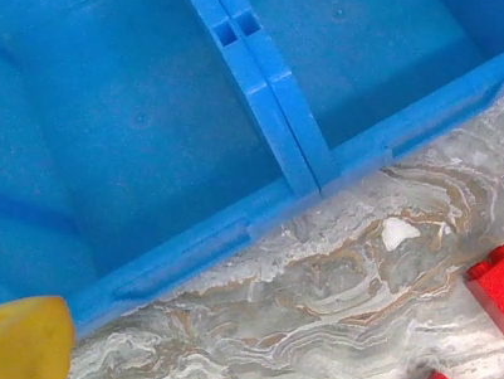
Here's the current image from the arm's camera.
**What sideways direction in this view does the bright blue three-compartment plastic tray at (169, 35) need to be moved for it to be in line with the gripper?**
right

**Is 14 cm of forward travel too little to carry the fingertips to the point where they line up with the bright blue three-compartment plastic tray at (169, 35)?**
yes

